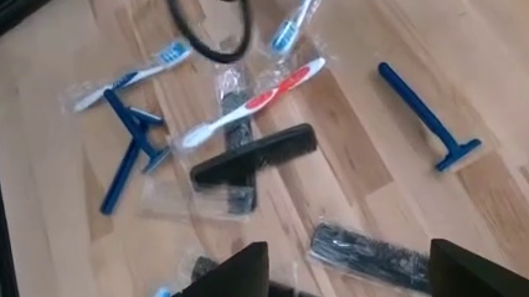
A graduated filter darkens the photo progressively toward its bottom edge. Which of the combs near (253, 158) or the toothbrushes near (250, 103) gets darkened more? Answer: The combs.
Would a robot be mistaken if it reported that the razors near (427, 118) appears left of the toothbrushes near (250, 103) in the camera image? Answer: Yes.
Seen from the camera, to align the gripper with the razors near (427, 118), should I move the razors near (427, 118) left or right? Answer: Left.
